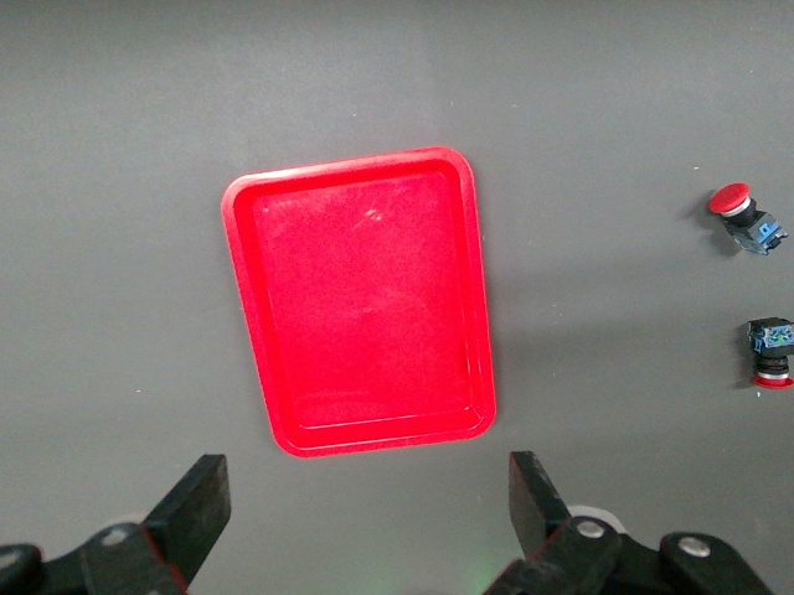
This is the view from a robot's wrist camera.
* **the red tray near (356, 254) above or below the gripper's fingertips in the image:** above
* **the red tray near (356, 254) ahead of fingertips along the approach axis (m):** 0.39
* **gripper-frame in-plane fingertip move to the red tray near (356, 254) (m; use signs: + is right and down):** (-0.04, -0.08)
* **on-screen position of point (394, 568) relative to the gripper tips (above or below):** below
